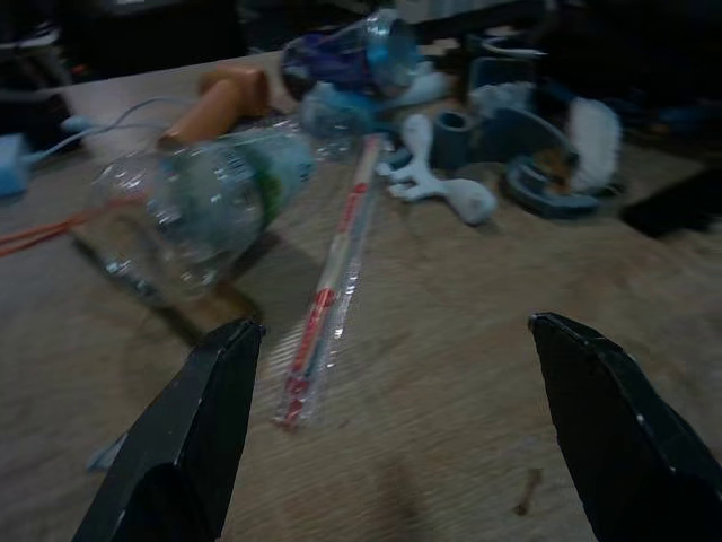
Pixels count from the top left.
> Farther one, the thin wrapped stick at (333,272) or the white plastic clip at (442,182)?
white plastic clip
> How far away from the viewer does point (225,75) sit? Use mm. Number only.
379
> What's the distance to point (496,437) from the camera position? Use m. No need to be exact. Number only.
0.18
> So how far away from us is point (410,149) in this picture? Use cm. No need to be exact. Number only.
33
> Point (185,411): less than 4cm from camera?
No
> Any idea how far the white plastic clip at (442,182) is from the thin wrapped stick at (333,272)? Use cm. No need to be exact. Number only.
10
